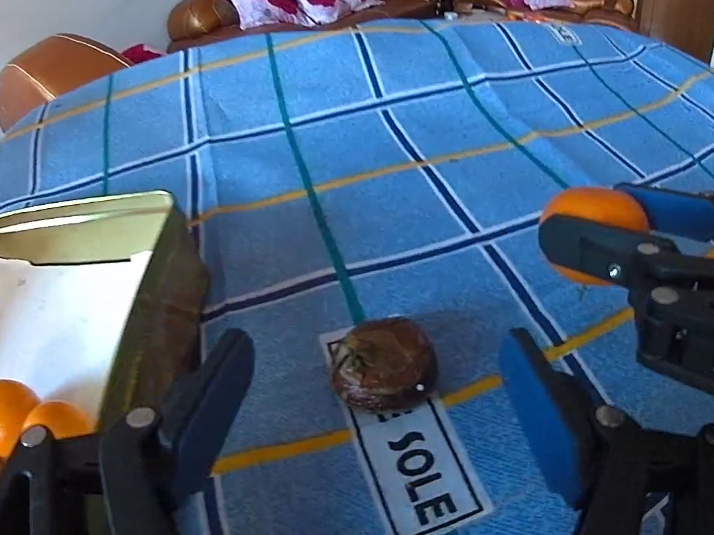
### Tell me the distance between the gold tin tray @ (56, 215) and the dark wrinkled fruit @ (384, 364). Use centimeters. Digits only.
19.2

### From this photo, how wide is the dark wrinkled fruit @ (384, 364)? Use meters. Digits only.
0.039

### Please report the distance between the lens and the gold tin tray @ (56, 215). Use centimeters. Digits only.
17.4

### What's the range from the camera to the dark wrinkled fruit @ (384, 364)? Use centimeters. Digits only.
13.8

